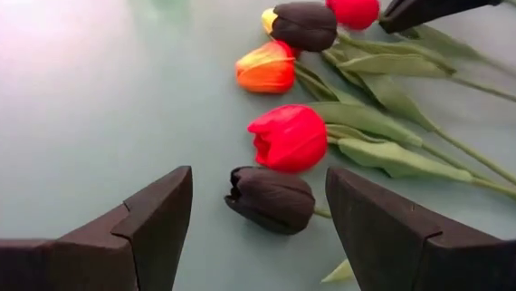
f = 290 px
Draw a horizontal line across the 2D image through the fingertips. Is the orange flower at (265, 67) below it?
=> no
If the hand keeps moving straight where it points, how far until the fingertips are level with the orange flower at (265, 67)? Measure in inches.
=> 4.2 in
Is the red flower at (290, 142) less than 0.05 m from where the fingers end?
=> no
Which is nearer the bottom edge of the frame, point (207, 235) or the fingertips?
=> point (207, 235)
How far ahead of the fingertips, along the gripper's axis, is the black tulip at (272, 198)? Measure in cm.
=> 3.0 cm
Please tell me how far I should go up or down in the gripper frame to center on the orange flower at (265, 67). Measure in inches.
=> 1.1 in up
